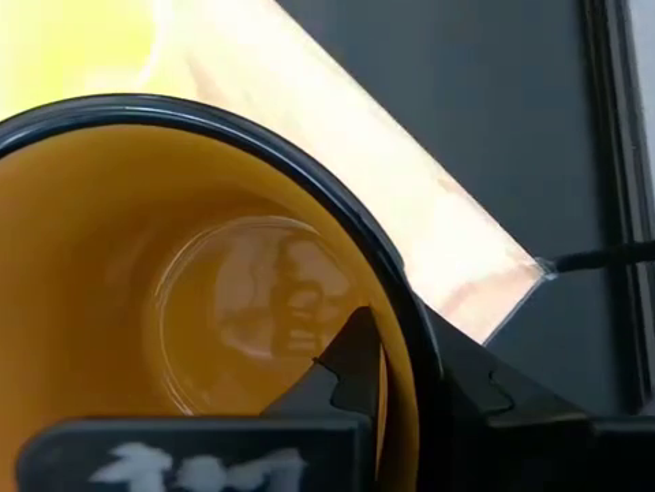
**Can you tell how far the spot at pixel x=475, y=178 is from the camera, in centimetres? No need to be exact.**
32

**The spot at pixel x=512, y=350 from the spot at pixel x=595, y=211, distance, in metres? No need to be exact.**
0.13

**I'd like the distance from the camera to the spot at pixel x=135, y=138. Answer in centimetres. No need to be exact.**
9

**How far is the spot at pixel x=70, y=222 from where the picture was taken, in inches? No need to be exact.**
5

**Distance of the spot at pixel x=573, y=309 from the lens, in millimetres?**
293

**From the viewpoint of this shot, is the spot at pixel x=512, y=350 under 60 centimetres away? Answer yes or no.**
Yes

